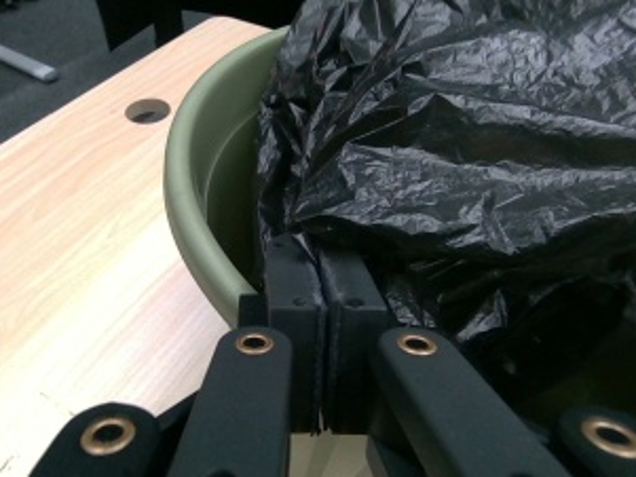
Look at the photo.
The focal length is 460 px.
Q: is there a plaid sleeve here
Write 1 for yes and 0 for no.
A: 0
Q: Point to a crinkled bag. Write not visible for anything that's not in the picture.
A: (495, 144)
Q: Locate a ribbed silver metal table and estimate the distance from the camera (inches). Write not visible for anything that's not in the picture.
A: not visible
